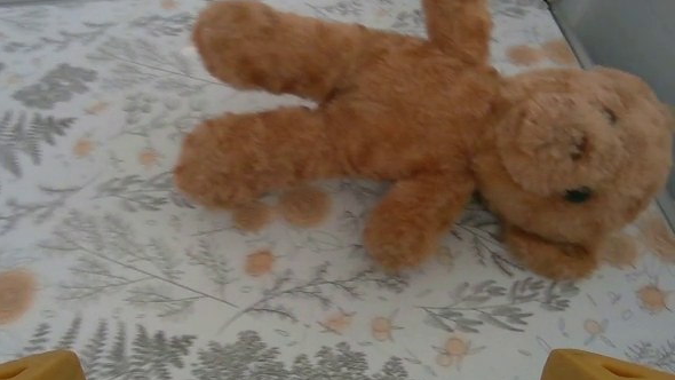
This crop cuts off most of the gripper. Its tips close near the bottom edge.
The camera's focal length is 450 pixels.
1. gripper axis vs the bear at (423, 131): inside 40 mm?
no
